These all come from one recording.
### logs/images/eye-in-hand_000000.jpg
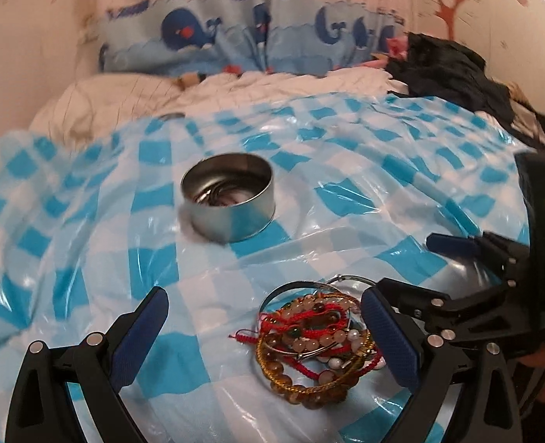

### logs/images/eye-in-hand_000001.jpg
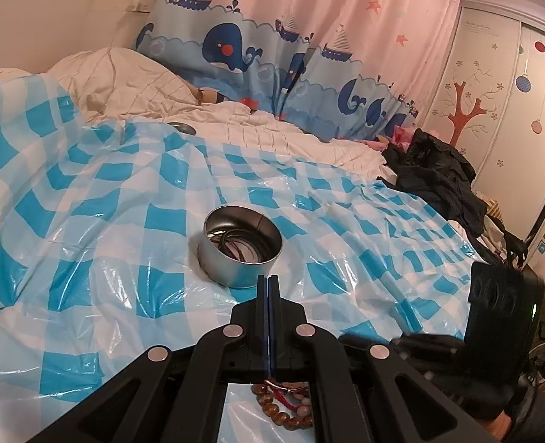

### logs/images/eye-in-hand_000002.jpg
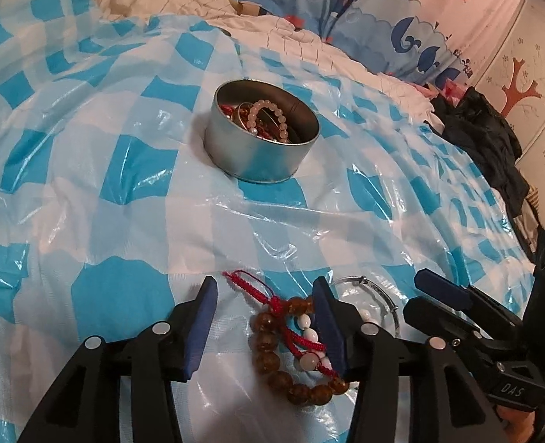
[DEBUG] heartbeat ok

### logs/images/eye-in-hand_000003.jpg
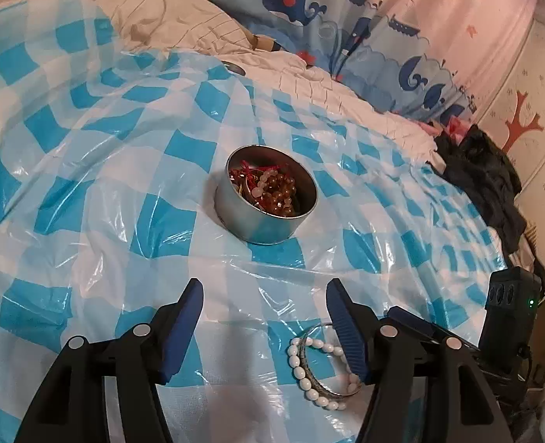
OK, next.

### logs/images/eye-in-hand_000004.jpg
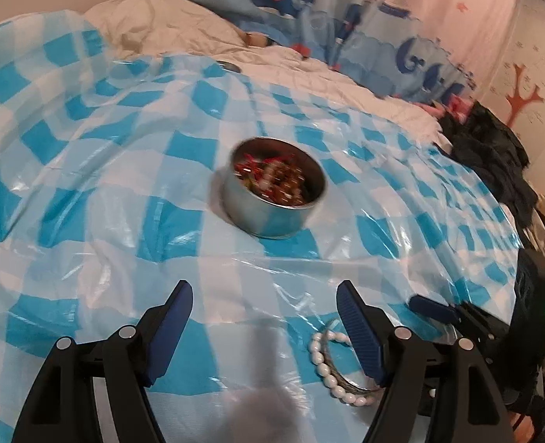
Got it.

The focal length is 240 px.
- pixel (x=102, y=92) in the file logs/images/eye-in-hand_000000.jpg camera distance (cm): 65
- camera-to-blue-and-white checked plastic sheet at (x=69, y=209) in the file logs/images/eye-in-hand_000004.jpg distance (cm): 15
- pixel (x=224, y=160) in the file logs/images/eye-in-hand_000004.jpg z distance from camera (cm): 26
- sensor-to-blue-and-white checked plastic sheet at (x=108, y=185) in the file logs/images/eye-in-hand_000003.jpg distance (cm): 17
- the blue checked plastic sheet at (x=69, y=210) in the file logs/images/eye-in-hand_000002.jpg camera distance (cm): 11
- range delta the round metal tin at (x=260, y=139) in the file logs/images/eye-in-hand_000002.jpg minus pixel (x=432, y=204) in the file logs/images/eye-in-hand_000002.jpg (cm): -9
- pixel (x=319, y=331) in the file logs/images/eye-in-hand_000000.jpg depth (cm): 14
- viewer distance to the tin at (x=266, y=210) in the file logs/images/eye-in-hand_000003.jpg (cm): 23
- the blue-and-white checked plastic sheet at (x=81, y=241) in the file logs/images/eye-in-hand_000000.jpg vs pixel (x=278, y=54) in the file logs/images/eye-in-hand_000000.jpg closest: blue-and-white checked plastic sheet at (x=81, y=241) in the file logs/images/eye-in-hand_000000.jpg
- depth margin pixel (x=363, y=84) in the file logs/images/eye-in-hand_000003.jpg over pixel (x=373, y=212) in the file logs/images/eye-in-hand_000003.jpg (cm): 60
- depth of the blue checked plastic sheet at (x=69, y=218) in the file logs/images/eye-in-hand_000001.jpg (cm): 19
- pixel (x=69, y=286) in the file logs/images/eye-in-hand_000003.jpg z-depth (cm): 12
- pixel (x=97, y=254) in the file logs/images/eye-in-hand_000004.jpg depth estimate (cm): 15
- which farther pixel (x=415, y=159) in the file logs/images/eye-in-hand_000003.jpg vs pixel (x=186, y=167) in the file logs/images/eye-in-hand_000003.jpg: pixel (x=415, y=159) in the file logs/images/eye-in-hand_000003.jpg
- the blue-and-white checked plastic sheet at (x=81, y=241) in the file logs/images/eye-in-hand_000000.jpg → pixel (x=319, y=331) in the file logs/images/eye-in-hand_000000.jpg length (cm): 25
